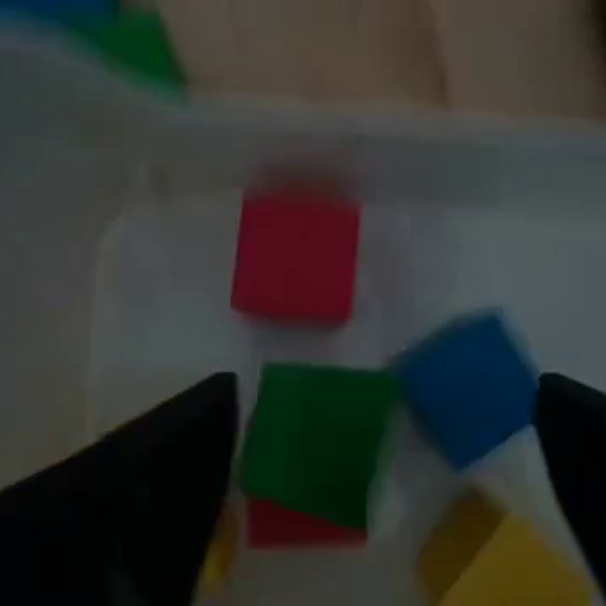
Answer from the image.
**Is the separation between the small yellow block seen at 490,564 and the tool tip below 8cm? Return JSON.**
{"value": true}

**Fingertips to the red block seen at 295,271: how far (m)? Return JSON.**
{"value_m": 0.046}

